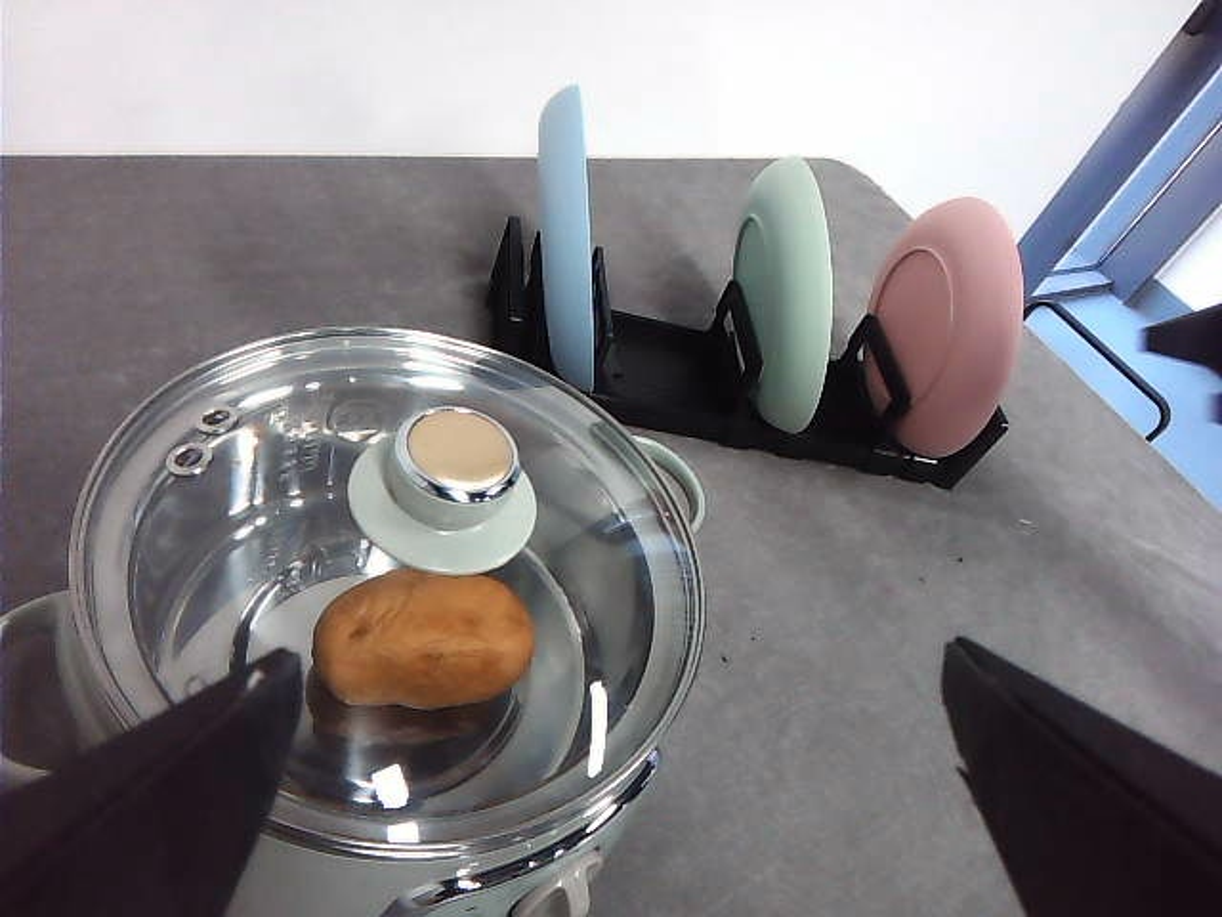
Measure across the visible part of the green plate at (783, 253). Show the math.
True size ≈ 19.1 cm
Edges: (782, 159), (782, 428)
Apparent size = 428 − 159 = 269 px
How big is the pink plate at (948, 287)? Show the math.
True size ≈ 17.8 cm
Edges: (929, 210), (975, 437)
Apparent size = √((975 − 929)² + (437 − 210)²) = 232 px
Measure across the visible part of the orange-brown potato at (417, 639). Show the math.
True size ≈ 9.2 cm
Edges: (316, 632), (531, 648)
Apparent size = √((531 − 316)² + (648 − 632)²) = 216 px
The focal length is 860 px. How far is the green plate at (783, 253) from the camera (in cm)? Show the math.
Depth = focal length × true size ÷ apparent size = 860 × 19.1 ÷ 269 = 61.1 cm
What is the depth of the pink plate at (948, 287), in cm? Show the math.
Depth = focal length × true size ÷ apparent size = 860 × 17.8 ÷ 232 = 66.0 cm
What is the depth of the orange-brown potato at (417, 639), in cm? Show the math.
Depth = focal length × true size ÷ apparent size = 860 × 9.2 ÷ 216 = 36.6 cm
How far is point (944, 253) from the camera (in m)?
0.636
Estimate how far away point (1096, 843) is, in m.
0.088
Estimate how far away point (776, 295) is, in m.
0.584
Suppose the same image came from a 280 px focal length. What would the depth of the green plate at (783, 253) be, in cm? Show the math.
Depth = focal length × true size ÷ apparent size = 280 × 19.1 ÷ 269 = 19.9 cm
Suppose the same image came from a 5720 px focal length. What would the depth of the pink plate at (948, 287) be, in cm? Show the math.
Depth = focal length × true size ÷ apparent size = 5720 × 17.8 ÷ 232 = 438.9 cm
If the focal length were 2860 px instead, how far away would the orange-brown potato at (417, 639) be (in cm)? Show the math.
Depth = focal length × true size ÷ apparent size = 2860 × 9.2 ÷ 216 = 121.8 cm
